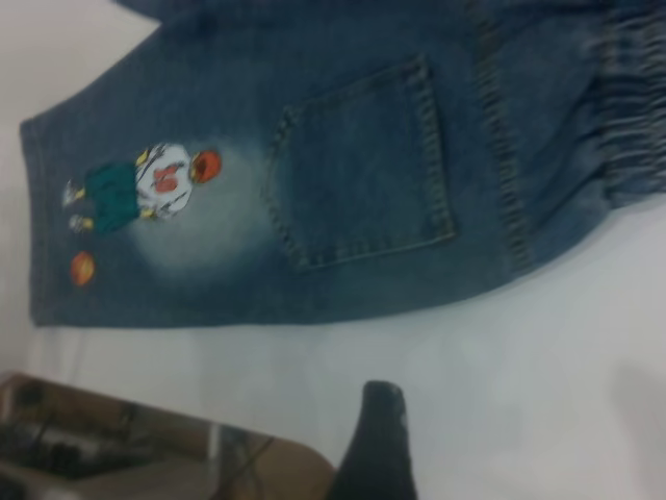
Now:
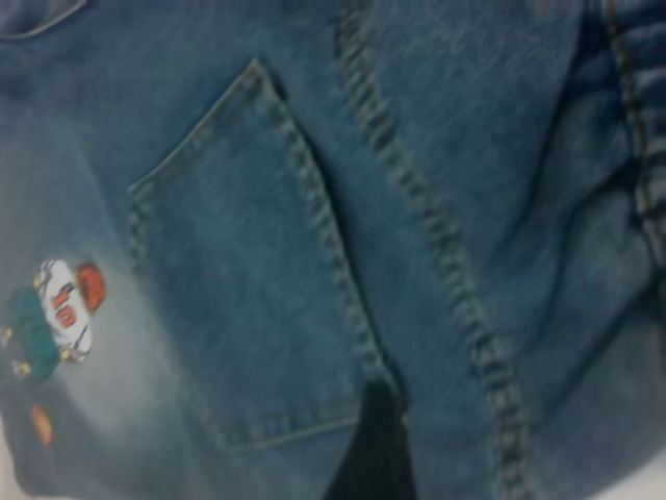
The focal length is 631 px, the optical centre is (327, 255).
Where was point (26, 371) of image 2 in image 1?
[86, 225]
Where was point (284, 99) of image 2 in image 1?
[430, 78]
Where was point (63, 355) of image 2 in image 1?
[145, 213]
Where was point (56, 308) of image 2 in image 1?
[156, 178]
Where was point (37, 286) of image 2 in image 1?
[140, 162]
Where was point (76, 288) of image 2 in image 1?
[187, 165]
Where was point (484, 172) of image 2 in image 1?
[536, 124]
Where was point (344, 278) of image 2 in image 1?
[437, 170]
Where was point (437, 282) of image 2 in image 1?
[494, 173]
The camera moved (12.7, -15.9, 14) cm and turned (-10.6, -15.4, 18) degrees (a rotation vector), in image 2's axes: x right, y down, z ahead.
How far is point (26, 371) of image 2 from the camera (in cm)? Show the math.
Match in image 1: (86, 225)
Lens distortion: small
With the camera's turn undone = (86, 225) rotated by (10.6, 15.4, -18) degrees = (246, 160)
Disparity in x = 246 - 26 = 220 px
Pixels from centre = 246 - 327 = -81 px
Depth = (focal length * move right - pixels from centre * move ahead) / disparity = (631 * 12.7 - (-81) * 14) / 220 = (8013.7 - (-1134)) / 220 = 9147.7 / 220 = 41.6 cm
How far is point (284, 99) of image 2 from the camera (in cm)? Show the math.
Match in image 1: (430, 78)
Lens distortion: small
With the camera's turn undone = (430, 78) rotated by (10.6, 15.4, -18) degrees = (538, -131)
Disparity in x = 538 - 284 = 254 px
Pixels from centre = 538 - 327 = 211 px
Depth = (focal length * move right - pixels from centre * move ahead) / disparity = (631 * 12.7 - 211 * 14) / 254 = (8013.7 - 2954) / 254 = 5059.7 / 254 = 19.9 cm
